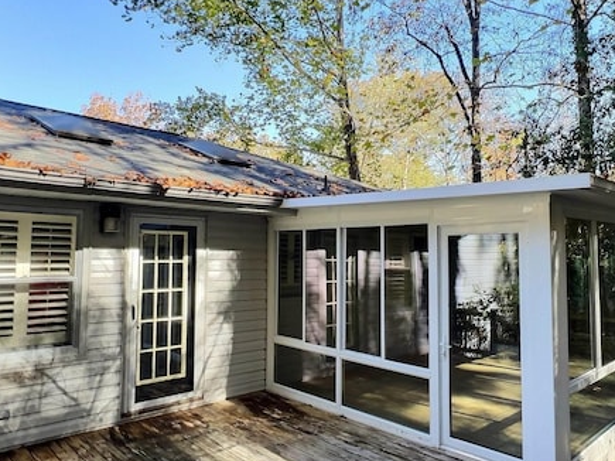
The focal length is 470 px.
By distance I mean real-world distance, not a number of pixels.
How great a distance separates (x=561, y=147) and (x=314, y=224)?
660 centimetres

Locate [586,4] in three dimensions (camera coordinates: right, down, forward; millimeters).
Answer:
(5711, -4622, 9239)

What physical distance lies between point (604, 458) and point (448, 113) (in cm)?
1083

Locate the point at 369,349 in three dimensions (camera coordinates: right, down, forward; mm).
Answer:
(635, 1203, 4717)

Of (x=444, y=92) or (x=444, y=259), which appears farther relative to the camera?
(x=444, y=92)

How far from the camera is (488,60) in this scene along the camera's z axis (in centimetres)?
1178

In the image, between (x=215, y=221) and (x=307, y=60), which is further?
(x=307, y=60)

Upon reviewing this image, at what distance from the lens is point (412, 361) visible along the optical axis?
14.2 feet

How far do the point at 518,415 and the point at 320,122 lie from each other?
12113 millimetres

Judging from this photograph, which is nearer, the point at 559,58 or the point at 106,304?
the point at 106,304

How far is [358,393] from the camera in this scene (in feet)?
16.1

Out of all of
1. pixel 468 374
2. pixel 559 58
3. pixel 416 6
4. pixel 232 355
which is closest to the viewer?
pixel 468 374

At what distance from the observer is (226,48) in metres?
14.3

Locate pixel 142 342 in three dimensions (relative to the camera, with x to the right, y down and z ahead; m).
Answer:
(-1.75, 1.21, 5.24)

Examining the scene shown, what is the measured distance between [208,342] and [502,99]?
416 inches

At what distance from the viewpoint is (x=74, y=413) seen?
4.69 metres

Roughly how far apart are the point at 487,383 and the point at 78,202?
4.08 meters

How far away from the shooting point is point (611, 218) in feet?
14.0

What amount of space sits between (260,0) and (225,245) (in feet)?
33.3

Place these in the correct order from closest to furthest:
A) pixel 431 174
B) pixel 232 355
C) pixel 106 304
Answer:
pixel 106 304 < pixel 232 355 < pixel 431 174

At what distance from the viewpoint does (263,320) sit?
604 cm

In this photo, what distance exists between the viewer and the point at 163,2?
549 inches

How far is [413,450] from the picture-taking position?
4.09 meters
